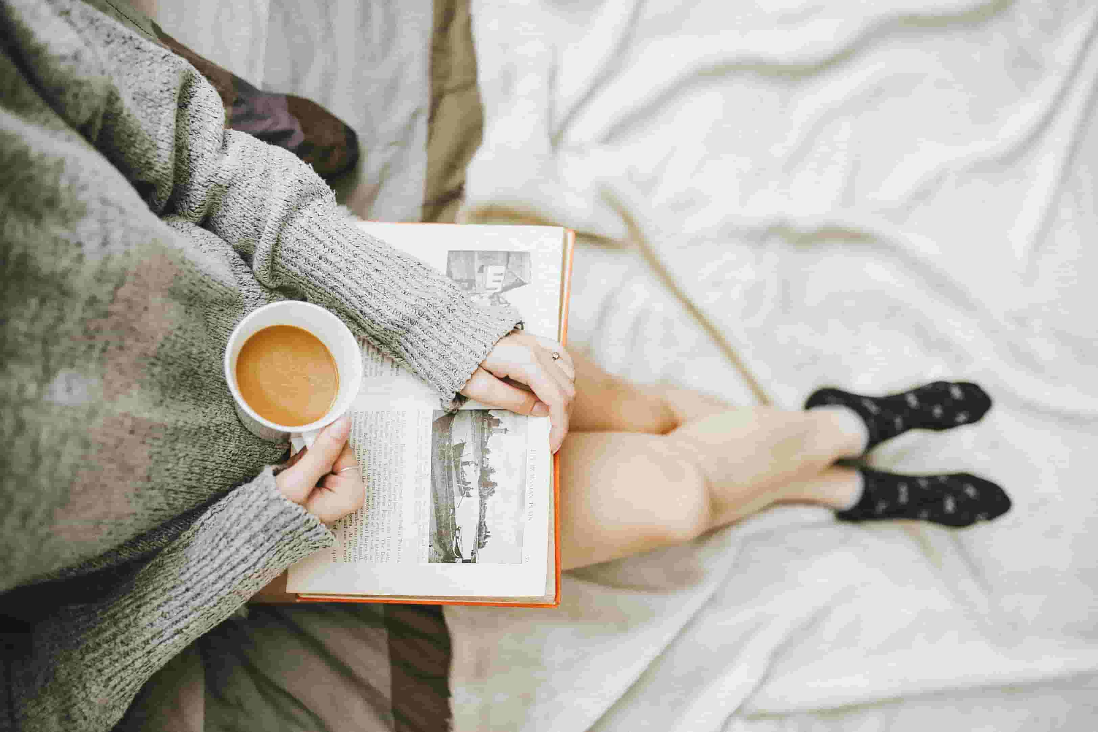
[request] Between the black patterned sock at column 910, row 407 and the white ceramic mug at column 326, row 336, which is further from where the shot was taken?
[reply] the black patterned sock
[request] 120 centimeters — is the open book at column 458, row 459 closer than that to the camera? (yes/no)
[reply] yes
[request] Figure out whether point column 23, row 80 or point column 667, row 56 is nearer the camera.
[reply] point column 23, row 80
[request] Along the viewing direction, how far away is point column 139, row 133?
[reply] 55.2 centimeters
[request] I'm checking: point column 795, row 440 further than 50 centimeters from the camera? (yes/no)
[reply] yes
